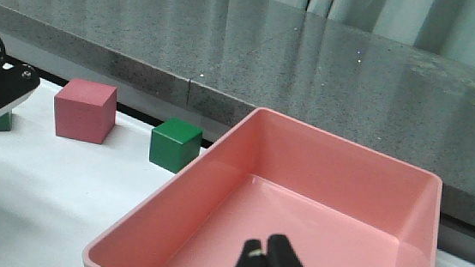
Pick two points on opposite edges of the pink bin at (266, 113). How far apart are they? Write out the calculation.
Physical size ~ 29.6 cm
Edge pixels: (99, 236), (437, 240)
Size in pixels = sqrt((437 - 99)**2 + (240 - 236)**2) = 338 px
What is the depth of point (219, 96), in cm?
56.8
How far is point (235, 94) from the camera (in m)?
0.57
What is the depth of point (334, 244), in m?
0.50
